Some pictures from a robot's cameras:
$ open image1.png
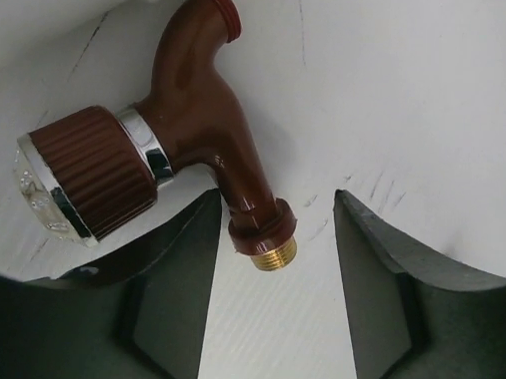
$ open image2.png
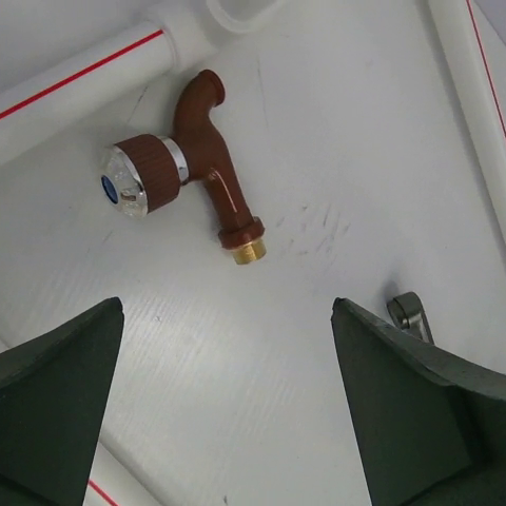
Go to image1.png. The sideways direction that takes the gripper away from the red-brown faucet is right.
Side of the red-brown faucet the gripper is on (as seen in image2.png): right
